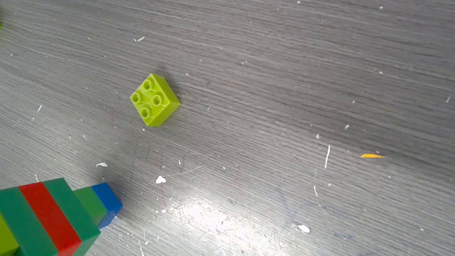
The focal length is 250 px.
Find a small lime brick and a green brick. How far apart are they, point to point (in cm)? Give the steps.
Small lime brick: at (155, 101), depth ≈ 22.4 cm
Green brick: at (96, 210), depth ≈ 23.6 cm
Offset across the image ≈ 11.1 cm
Depth offset = 23.6 − 22.4 = 1.2 cm
Total distance = √(offset across the image² + depth offset²) = √(11.1² + 1.2²) = 11.2 cm
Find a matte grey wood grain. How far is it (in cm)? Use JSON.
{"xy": [356, 64], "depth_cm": 18.4}
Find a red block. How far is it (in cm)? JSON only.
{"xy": [54, 221], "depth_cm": 20.1}
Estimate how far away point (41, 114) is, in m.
0.311
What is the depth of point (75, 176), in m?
0.293
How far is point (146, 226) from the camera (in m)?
0.257
